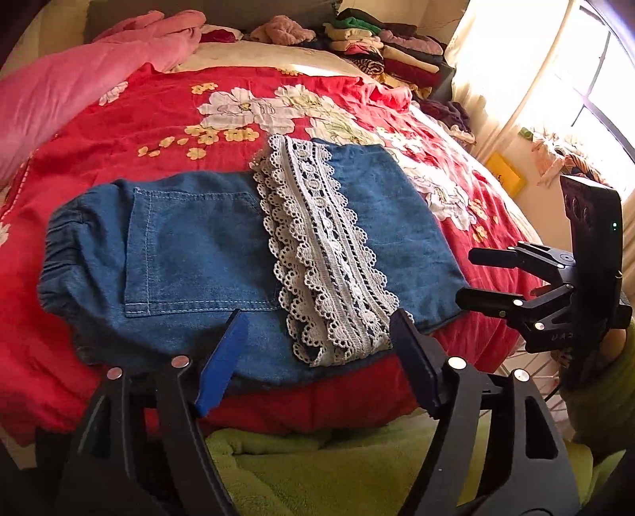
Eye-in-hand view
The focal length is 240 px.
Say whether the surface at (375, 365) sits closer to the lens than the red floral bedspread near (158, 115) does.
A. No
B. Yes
B.
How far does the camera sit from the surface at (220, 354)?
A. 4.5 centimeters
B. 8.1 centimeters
B.
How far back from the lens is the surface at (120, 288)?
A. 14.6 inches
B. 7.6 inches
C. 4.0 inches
C.
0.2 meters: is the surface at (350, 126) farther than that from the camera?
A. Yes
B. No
A.
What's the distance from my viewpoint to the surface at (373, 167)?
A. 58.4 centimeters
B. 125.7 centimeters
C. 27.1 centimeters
C.
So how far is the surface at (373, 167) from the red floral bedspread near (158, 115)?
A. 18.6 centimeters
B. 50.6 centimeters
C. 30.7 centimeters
C.
